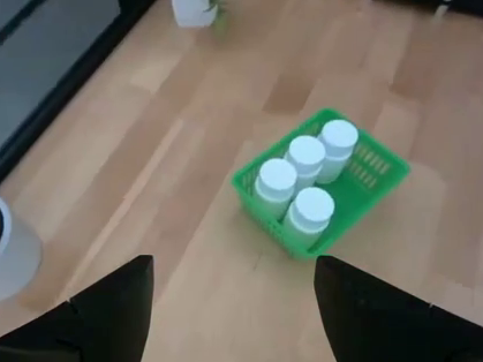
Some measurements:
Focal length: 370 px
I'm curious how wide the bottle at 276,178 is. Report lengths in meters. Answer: 0.038 m.
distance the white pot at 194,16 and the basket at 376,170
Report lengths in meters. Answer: 0.346 m.
